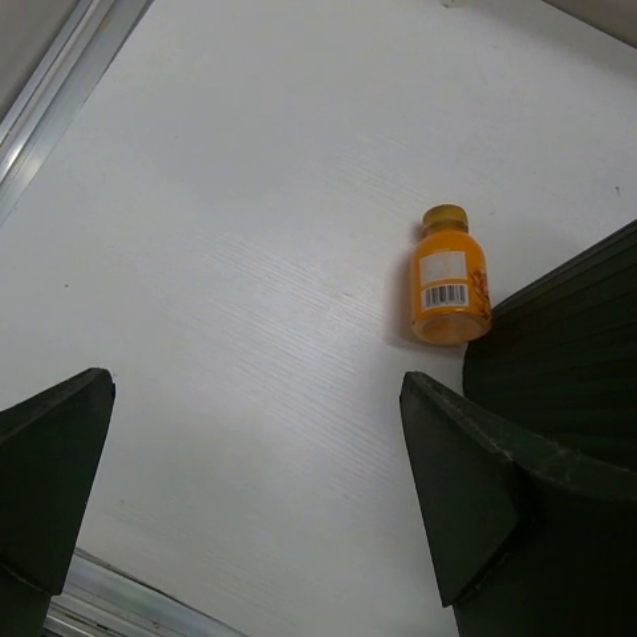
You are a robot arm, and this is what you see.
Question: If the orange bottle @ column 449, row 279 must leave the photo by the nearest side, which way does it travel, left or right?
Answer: right

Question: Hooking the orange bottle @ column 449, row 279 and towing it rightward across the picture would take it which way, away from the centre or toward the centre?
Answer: away from the centre

